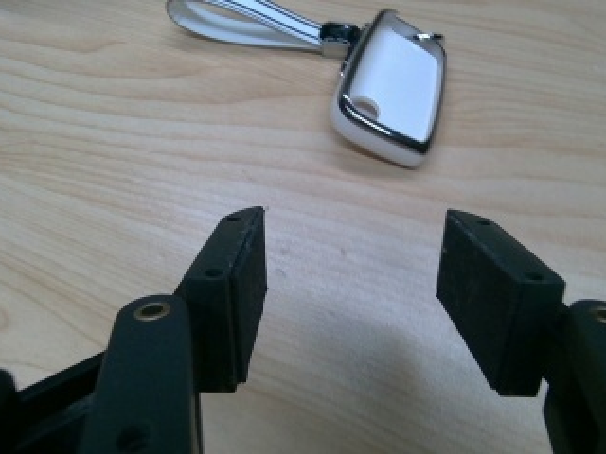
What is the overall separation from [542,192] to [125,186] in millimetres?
160

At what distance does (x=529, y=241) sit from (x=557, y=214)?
18 millimetres

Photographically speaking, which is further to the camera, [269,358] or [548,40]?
[548,40]

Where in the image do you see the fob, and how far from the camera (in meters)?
(391, 86), 0.155 meters

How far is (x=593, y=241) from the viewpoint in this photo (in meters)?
0.144

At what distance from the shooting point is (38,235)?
15.0 centimetres

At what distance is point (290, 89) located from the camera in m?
0.184

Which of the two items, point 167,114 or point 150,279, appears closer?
point 150,279

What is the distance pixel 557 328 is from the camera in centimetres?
7.0

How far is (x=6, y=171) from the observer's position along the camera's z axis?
16.5 cm

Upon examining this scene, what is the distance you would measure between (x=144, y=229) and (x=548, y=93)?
181 mm

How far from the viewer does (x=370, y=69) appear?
0.157 m

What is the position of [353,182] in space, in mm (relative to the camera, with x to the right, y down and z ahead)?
(19, -17, 158)

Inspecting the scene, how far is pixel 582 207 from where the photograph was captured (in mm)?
151

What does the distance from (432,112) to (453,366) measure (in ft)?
0.301

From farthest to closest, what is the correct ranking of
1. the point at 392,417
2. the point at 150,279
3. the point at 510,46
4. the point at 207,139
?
the point at 510,46, the point at 207,139, the point at 150,279, the point at 392,417

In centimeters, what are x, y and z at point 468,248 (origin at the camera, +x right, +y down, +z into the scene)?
(3.6, 0.5, 8.8)

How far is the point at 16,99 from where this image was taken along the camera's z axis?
0.606 feet
